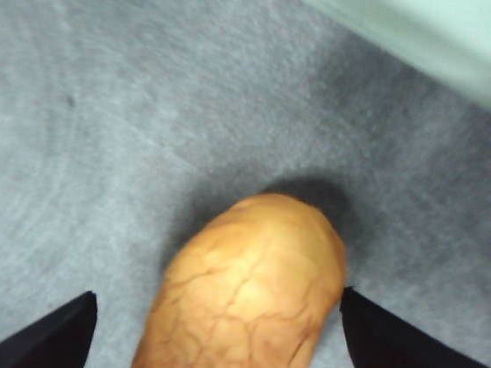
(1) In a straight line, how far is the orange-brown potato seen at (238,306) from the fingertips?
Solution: That's about 0.021 m.
